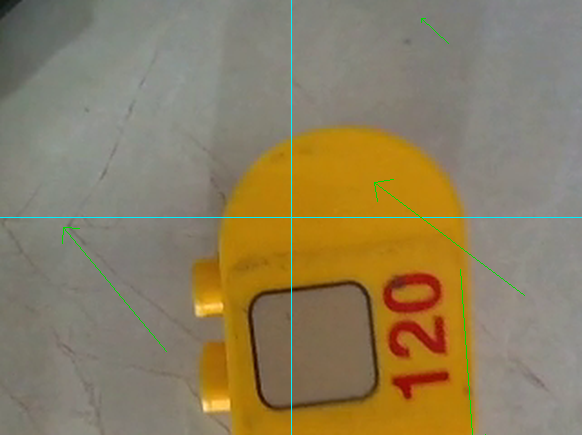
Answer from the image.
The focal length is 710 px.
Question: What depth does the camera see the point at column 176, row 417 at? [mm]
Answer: 138mm

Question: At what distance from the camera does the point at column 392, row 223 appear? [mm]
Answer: 111mm

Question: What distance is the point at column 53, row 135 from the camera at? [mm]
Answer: 138mm

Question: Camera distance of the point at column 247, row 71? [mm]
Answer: 142mm

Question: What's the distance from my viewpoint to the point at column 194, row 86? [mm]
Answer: 141mm

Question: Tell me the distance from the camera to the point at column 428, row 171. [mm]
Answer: 112mm

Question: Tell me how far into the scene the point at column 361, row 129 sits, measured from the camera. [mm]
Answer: 111mm

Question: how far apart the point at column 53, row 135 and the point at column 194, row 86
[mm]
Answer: 29mm

